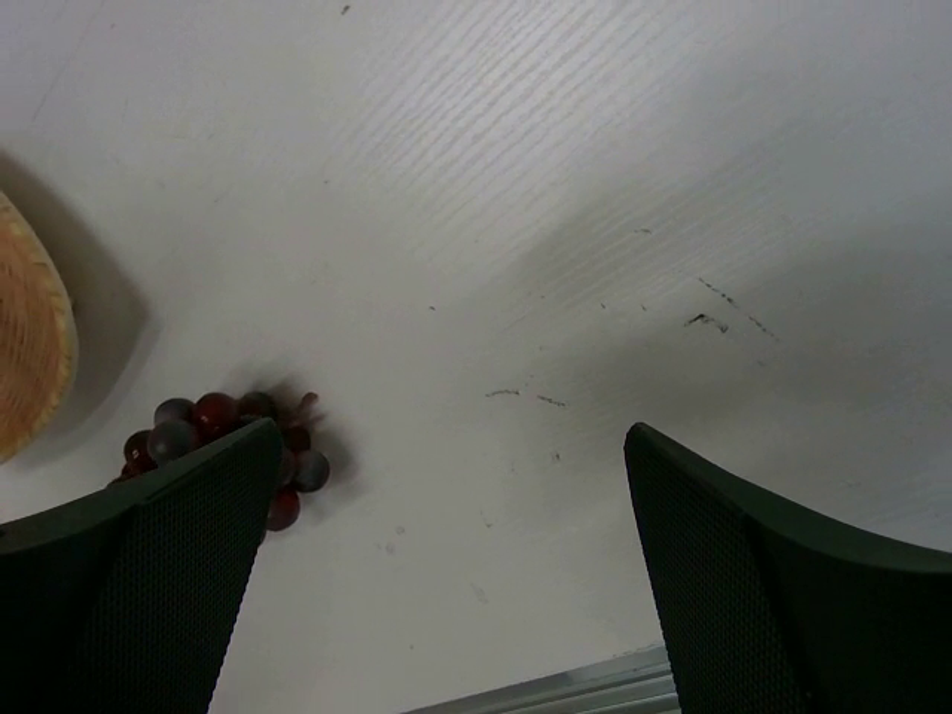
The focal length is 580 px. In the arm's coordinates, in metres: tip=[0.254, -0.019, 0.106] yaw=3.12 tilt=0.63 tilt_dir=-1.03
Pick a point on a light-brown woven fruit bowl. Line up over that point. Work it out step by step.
Light-brown woven fruit bowl: at (37, 327)
Spot straight below the gripper: (548, 329)
Gap right in the image: about -0.293 m
Gap up in the image: about -0.030 m
Image right, in the arm's axes = (cos(yaw), sin(yaw)) = (cos(3.12), sin(3.12)) = (-1.000, 0.022)
Image up, in the arm's axes = (-sin(yaw), cos(yaw)) = (-0.022, -1.000)
Move = gap right * image right + gap up * image up = -0.293 * (-1.000, 0.022) + (-0.030) * (-0.022, -1.000) = (0.294, 0.024) m
Goal = tip + move = (0.254, -0.019) + (0.294, 0.024) = (0.548, 0.005) m
Distance to move = sqrt(0.294^2 + 0.024^2) = 0.295 m
Lined up before the move (within 0.02 m)? 0.295 >= 0.02, so no
